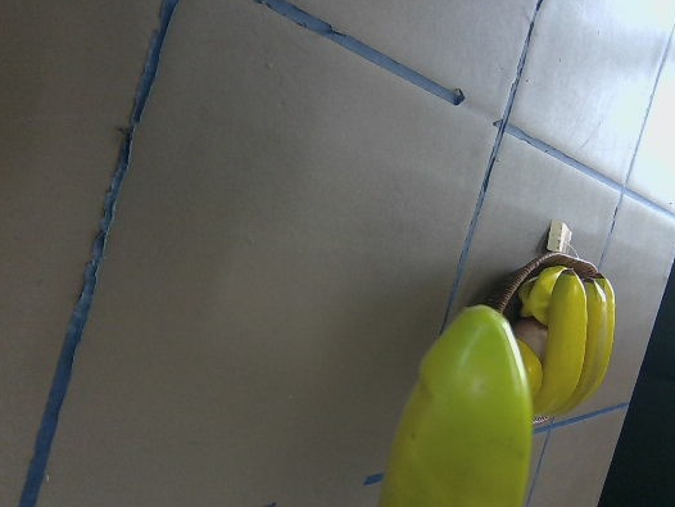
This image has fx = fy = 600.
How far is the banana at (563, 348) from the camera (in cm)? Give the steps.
Physical size ≈ 16.0 cm
Edges: (554, 411), (575, 273)
Size in the image = √((575 − 554)² + (411 − 273)²) = 140 px
Depth = focal length × physical size ÷ size in the image = 600 × 16.0 ÷ 140 = 68.6 cm
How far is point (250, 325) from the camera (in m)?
0.45
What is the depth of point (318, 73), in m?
0.45
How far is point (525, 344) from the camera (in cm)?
67.8
